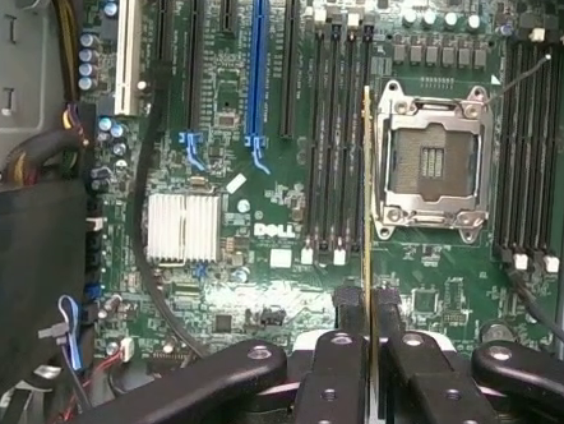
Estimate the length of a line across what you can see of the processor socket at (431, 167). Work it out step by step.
Real size ≈ 8.3 cm
Endpoints: (430, 228), (434, 99)
Size in the image = √((434 − 430)² + (228 − 99)²) = 129 px
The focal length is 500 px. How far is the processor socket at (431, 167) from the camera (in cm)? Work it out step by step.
Distance = focal length × real size / size in the image = 500 × 8.3 / 129 = 32.2 cm
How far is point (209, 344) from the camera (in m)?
0.330
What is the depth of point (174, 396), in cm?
8.5
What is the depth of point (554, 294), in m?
0.335
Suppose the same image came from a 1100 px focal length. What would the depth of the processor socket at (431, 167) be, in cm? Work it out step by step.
Distance = focal length × real size / size in the image = 1100 × 8.3 / 129 = 70.8 cm
